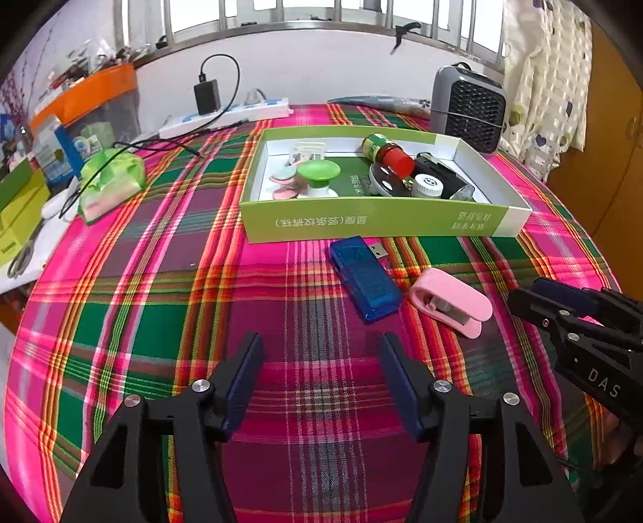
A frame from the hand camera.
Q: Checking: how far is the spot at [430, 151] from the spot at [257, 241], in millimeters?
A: Roughly 237 mm in a straight line.
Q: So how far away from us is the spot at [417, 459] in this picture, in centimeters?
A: Its depth is about 8.4 cm.
